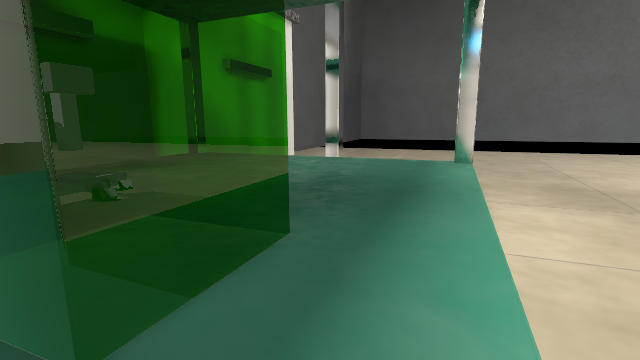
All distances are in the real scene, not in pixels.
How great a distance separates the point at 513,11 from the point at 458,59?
1013 millimetres

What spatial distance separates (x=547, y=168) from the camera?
7.860 feet

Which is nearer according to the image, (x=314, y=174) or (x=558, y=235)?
(x=314, y=174)

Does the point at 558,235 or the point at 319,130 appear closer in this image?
the point at 558,235

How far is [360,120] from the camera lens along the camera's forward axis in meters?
6.395

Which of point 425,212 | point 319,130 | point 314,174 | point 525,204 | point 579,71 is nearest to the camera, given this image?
point 425,212

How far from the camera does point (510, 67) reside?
535.8cm

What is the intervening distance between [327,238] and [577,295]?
664 mm

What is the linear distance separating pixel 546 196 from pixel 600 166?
144.0 cm

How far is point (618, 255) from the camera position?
2.816ft

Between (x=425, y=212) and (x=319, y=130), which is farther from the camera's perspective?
(x=319, y=130)

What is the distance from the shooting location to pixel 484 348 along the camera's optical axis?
14.5cm

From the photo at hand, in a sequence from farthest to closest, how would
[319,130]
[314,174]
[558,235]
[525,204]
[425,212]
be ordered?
[319,130] → [525,204] → [558,235] → [314,174] → [425,212]

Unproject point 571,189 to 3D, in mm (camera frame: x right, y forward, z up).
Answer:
(1272, 1671, -48)

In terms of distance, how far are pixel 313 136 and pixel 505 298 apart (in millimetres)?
4201

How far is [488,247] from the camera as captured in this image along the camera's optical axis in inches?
10.21

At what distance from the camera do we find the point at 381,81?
6162 mm

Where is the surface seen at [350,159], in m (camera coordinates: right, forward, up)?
(0.079, 0.858, 0.053)

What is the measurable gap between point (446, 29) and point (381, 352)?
21.107ft

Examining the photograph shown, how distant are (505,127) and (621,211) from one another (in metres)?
4.786

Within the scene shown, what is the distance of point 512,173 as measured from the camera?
2.182 meters

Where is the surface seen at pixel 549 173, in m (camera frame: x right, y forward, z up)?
(1.509, 2.173, 0.043)

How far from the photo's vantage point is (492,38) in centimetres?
538.6
